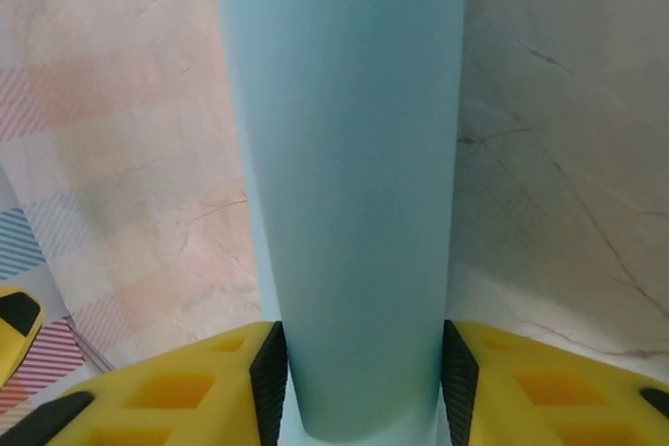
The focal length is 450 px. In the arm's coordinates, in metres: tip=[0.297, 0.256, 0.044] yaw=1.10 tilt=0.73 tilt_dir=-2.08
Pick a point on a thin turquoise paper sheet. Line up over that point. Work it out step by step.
Thin turquoise paper sheet: pixel (341, 14)
Where the gripper would land: (362, 343)
Gap right in the picture ≈ 0.004 m
Gap up in the picture ≈ 0.066 m
Picture right, in the arm's axes = (cos(yaw), sin(yaw)) = (cos(1.10), sin(1.10)) = (0.454, 0.891)
Picture up, in the arm's axes = (-sin(yaw), cos(yaw)) = (-0.891, 0.454)
Move = gap right · picture right + gap up · picture up = 0.004 · (0.454, 0.891) + 0.066 · (-0.891, 0.454) = (-0.057, 0.034) m
Goal = tip + move = (0.297, 0.256) + (-0.057, 0.034) = (0.240, 0.290) m
Length of the move = √((-0.057)² + 0.034²) = 0.066 m
Already lined up (within 0.02 m)? 0.066 ≥ 0.02, so no
